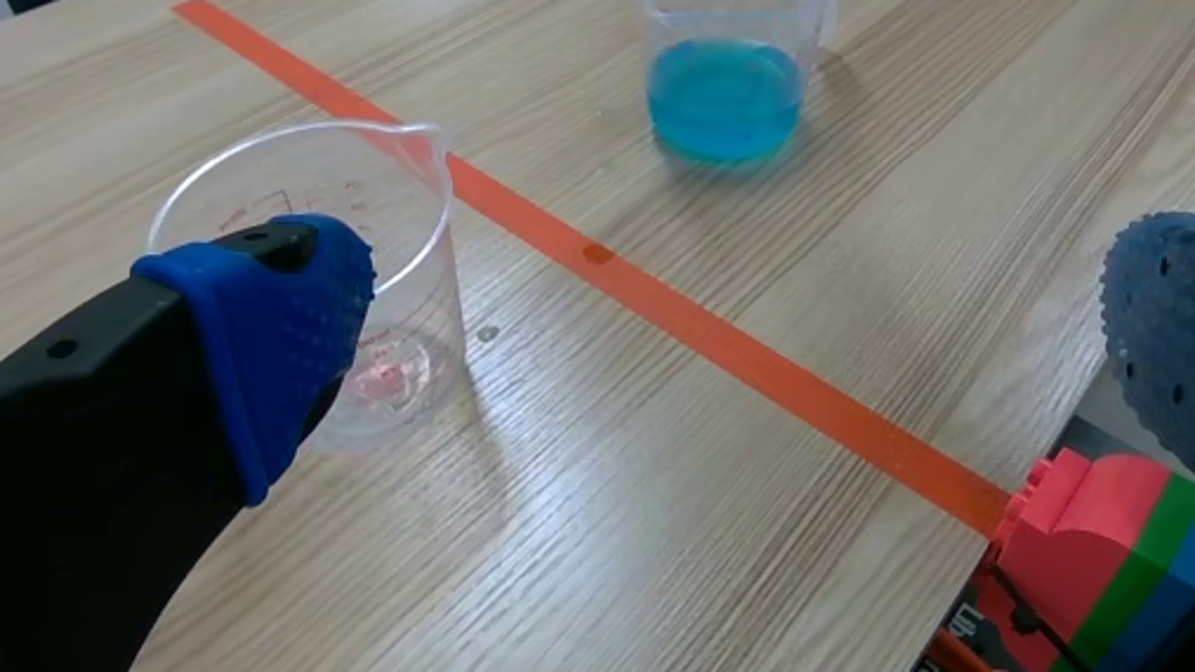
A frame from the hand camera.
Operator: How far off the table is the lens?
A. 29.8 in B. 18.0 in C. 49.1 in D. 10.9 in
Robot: D
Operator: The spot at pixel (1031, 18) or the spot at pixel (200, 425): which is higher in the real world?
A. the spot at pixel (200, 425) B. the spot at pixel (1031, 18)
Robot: A
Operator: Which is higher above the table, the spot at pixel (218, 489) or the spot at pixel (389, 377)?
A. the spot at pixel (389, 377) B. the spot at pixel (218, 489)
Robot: B
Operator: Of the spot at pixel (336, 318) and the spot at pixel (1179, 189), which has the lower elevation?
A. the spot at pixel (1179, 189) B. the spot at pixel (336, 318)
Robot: A
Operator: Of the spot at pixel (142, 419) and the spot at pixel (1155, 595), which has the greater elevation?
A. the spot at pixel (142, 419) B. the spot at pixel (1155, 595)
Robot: A
